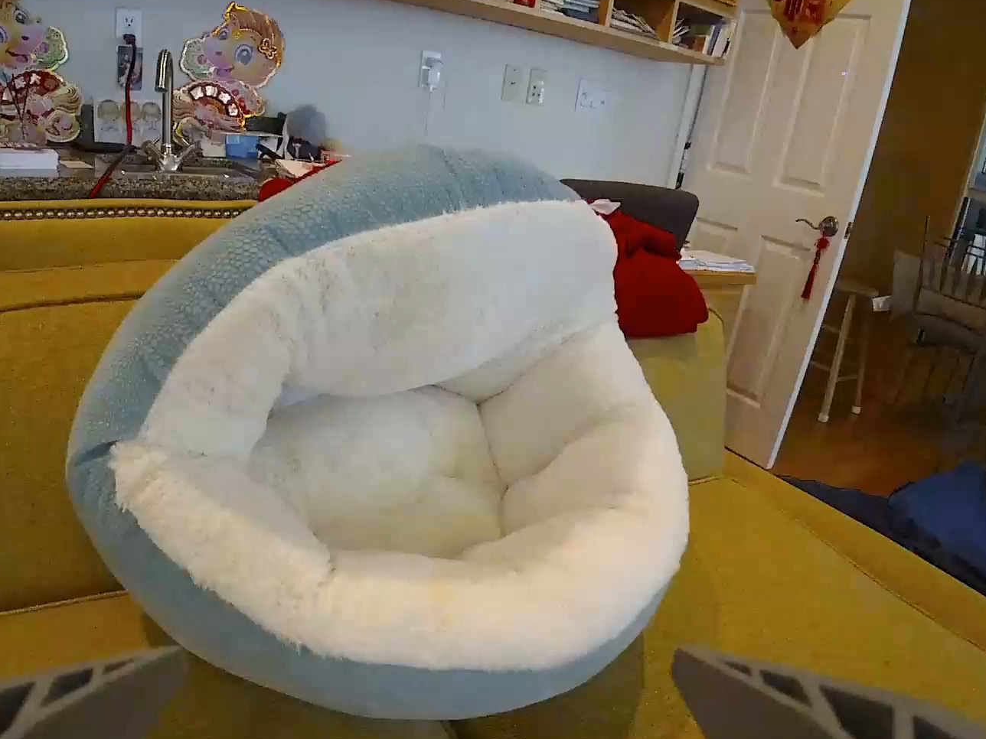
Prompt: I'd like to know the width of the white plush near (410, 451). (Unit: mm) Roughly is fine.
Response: ~244 millimeters.

